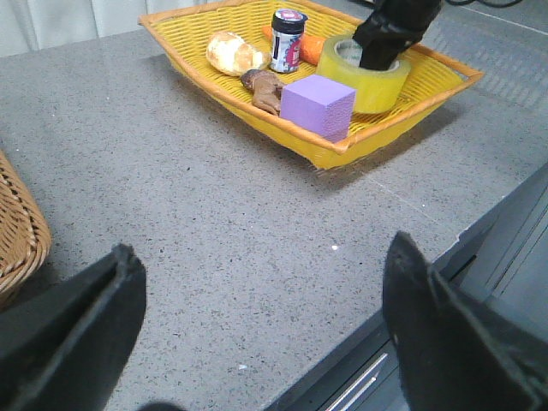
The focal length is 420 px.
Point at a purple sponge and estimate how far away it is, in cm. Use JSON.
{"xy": [318, 103], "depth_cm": 43.5}
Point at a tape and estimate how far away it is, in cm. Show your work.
Position in the image: (378, 87)
Edge pixels: (320, 60), (398, 93)
Span in the image = sqrt((398 - 320)**2 + (93 - 60)**2) = 85 px
Physical span ~ 10.3 cm
Depth = focal length * physical span / span in the image = 420 * 10.3 / 85 = 50.9 cm
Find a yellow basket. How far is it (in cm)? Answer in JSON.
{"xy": [181, 30], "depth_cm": 61.3}
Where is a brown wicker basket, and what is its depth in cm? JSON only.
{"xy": [26, 237], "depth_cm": 29.0}
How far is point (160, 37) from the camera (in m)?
0.545
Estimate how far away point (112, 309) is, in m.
0.086
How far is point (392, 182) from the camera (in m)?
0.465
